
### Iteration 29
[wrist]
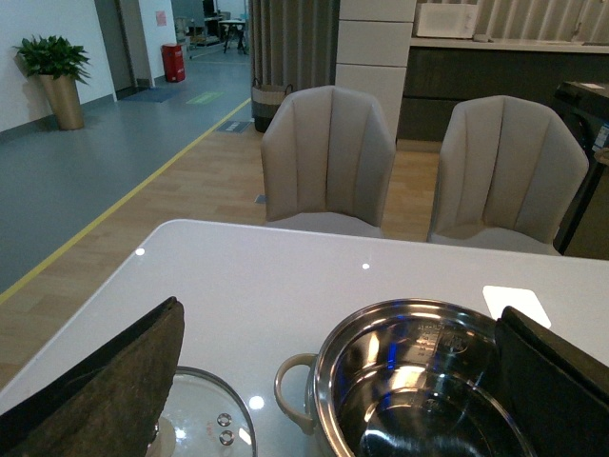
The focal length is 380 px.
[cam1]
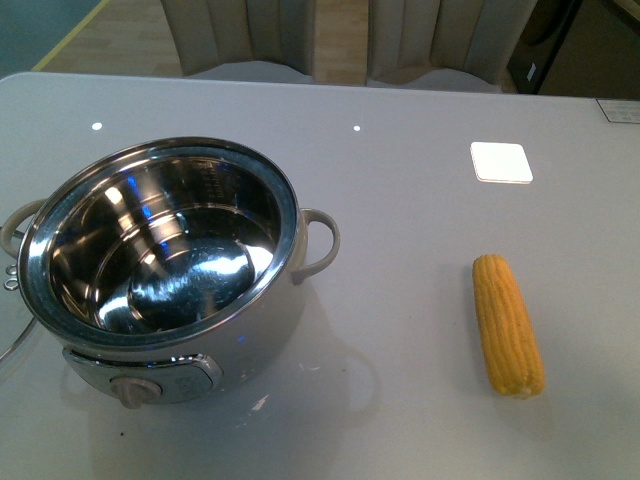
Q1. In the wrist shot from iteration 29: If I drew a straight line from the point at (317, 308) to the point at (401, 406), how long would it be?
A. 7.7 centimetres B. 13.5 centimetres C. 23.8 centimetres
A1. C


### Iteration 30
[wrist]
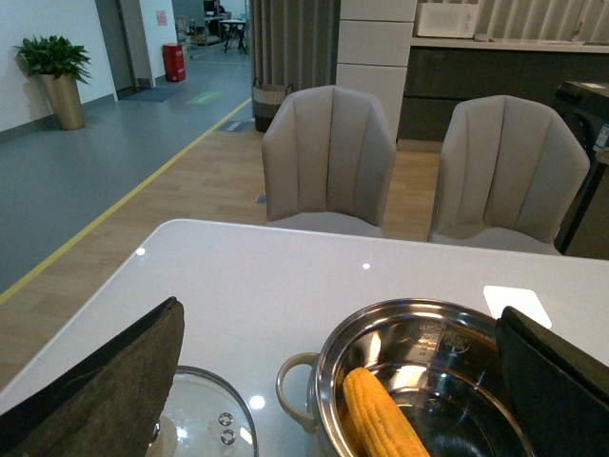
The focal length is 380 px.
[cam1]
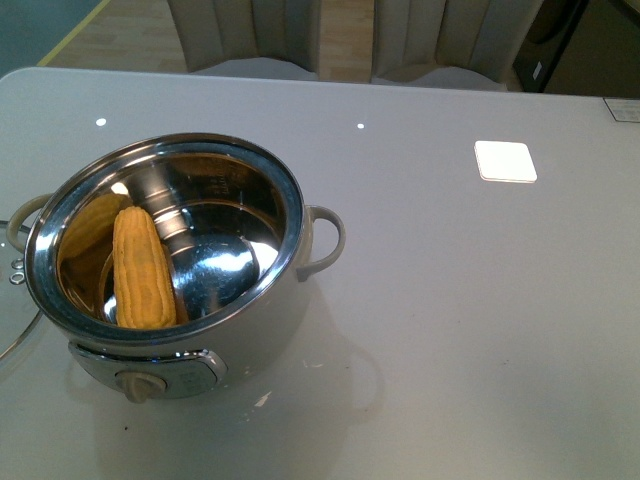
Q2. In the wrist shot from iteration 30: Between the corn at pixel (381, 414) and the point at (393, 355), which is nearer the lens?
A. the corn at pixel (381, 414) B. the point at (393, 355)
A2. A

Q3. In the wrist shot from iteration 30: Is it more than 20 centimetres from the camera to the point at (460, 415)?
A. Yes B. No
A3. A

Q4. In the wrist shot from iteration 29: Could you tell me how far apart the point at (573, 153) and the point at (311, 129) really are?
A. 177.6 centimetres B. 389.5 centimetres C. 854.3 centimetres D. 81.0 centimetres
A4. D

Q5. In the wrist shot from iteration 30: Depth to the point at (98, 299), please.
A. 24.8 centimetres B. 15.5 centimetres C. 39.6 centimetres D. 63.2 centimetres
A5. D

